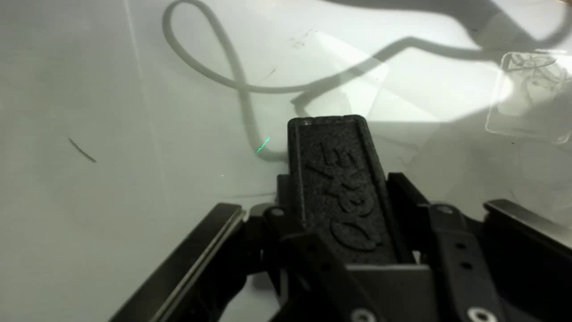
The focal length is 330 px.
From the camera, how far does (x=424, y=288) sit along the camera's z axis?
8.8cm

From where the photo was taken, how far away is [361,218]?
0.136 meters

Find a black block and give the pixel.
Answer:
[333,151]

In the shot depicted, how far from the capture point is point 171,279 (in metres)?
0.086

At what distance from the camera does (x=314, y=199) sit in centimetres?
14.3

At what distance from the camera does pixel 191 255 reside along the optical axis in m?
0.096

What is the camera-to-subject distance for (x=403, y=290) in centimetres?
8.7

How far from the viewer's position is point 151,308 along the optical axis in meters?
0.076

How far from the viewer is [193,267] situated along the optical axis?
0.299 ft
